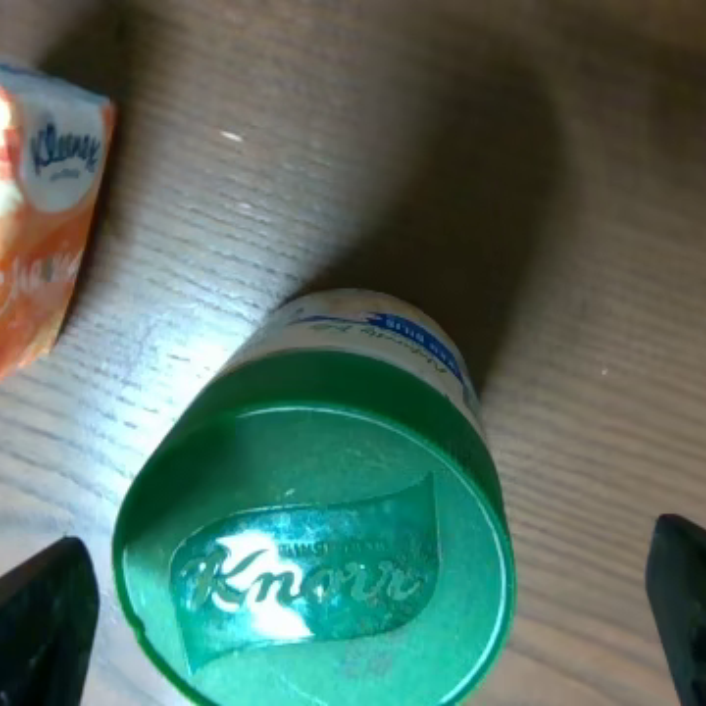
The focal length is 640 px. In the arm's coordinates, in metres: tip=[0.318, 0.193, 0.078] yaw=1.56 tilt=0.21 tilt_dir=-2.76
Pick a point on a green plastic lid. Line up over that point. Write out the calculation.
Green plastic lid: at (314, 555)
Going straight down, the gripper lands at: (356, 564)
Gap right in the image ≈ -0.007 m
Gap up in the image ≈ 0.001 m
Image right, in the arm's axes = (cos(yaw), sin(yaw)) = (cos(1.56), sin(1.56)) = (0.011, 1.000)
Image up, in the arm's axes = (-sin(yaw), cos(yaw)) = (-1.000, 0.011)
Move = gap right * image right + gap up * image up = -0.007 * (0.011, 1.000) + 0.001 * (-1.000, 0.011) = (-0.001, -0.007) m
New position = tip + move = (0.318, 0.193) + (-0.001, -0.007) = (0.317, 0.186) m
Distance to move = sqrt((-0.001)^2 + (-0.007)^2) = 0.007 m
Lined up before the move (within 0.02 m)? 0.007 < 0.02, so yes
